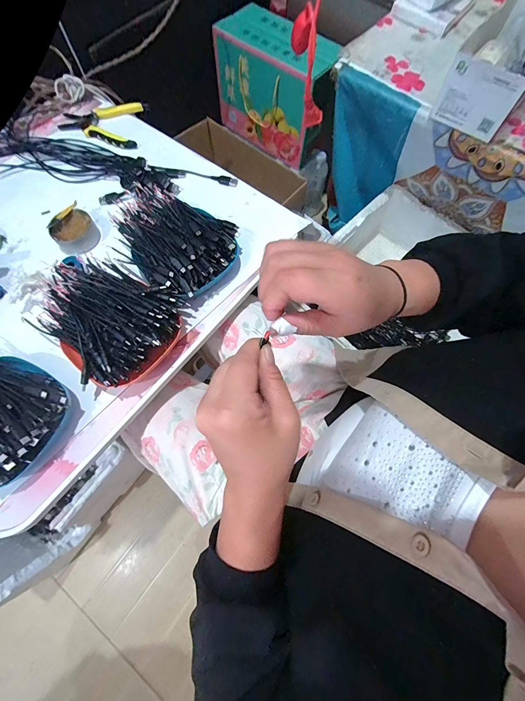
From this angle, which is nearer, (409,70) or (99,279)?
(99,279)

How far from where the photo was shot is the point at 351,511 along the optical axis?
0.758ft

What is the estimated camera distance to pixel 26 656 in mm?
692

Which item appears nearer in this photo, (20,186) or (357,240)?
(20,186)

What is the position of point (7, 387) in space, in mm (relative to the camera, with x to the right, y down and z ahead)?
(-296, 43, 345)

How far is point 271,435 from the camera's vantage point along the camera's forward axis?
0.664 feet

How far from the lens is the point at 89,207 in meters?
0.490

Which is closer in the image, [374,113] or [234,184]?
[234,184]

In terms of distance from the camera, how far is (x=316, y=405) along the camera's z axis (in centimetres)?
42.9

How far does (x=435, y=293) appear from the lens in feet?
0.888

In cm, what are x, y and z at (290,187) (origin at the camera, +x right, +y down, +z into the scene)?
(7.2, -41.9, 76.1)

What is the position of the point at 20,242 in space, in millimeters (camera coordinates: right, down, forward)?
(-387, -172, 474)

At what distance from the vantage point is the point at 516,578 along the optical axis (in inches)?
6.11

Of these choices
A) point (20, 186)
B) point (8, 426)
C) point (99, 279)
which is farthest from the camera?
point (20, 186)

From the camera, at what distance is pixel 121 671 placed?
683 millimetres

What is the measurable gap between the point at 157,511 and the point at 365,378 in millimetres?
729

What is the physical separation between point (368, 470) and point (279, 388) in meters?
0.109

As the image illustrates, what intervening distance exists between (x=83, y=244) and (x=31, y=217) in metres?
0.120

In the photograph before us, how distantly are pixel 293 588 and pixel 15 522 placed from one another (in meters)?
0.319

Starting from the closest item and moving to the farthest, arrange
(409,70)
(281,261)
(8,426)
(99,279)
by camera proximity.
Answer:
(281,261) → (8,426) → (99,279) → (409,70)

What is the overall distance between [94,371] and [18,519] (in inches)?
7.23

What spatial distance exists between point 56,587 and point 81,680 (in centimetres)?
20.2

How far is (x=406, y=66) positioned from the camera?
597mm
